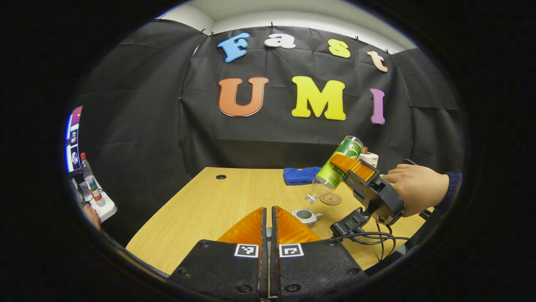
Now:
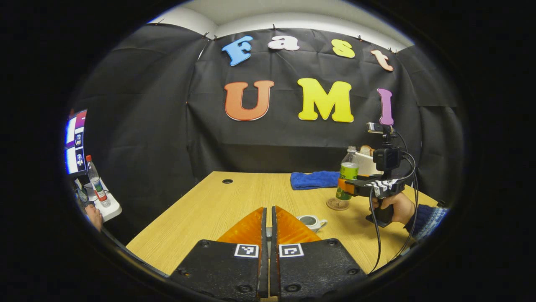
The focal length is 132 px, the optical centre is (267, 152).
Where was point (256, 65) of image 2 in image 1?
[251, 61]
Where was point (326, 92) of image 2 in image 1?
[320, 90]
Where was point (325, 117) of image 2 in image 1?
[317, 115]
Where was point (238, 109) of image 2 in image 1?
[232, 105]
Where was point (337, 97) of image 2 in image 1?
[330, 95]
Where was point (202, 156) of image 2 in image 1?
[195, 151]
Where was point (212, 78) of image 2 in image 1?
[206, 73]
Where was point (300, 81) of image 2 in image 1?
[294, 79]
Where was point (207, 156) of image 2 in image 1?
[200, 152]
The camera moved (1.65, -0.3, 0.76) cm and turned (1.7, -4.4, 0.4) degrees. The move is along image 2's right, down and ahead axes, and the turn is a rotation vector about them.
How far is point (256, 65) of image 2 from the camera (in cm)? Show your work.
In image 1: (251, 61)
Lens distortion: too large to triangulate
Depth by eye ≈ 69.9 cm
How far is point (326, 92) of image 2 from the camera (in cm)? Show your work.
In image 1: (320, 90)
Lens distortion: too large to triangulate
Depth by eye ≈ 64.7 cm
